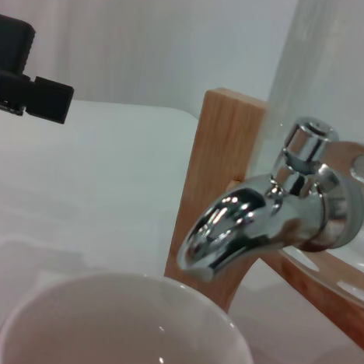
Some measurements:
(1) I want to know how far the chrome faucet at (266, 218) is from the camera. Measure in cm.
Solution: Around 14.8 cm.
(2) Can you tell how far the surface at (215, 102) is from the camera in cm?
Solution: 24.4 cm from the camera.
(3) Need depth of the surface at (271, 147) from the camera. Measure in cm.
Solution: The surface at (271, 147) sits about 20.7 cm away.
